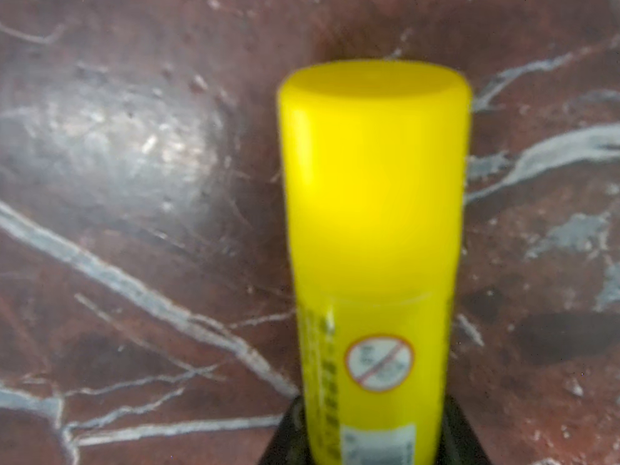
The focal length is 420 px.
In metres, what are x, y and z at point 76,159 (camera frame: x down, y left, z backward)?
(-0.012, 0.039, -0.077)

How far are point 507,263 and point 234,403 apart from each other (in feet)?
0.219

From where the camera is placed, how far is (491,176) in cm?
7.4

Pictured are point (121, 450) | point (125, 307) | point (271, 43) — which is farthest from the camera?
point (121, 450)

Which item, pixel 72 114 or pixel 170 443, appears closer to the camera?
pixel 72 114

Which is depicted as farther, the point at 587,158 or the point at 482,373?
the point at 482,373

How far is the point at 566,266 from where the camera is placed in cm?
8.2

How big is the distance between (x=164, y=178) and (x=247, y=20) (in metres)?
0.030

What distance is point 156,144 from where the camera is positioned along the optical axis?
2.94 inches

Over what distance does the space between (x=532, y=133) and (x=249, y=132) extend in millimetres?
50

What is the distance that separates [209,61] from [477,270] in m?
0.062

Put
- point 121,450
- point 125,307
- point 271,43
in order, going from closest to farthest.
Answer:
point 271,43 → point 125,307 → point 121,450

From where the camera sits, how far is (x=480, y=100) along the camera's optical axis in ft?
0.220

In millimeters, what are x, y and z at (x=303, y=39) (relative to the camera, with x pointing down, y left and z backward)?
(-29, 1, -64)

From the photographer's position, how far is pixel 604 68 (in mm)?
63

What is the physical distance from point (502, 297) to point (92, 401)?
9.1 cm

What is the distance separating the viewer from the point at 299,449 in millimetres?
83

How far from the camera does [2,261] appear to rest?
8.7cm

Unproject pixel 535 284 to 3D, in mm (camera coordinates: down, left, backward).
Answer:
(10, -48, -85)

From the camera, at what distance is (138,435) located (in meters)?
0.110

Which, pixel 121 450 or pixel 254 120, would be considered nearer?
pixel 254 120

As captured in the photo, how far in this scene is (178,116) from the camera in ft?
0.236

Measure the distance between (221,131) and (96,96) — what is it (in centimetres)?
2.0
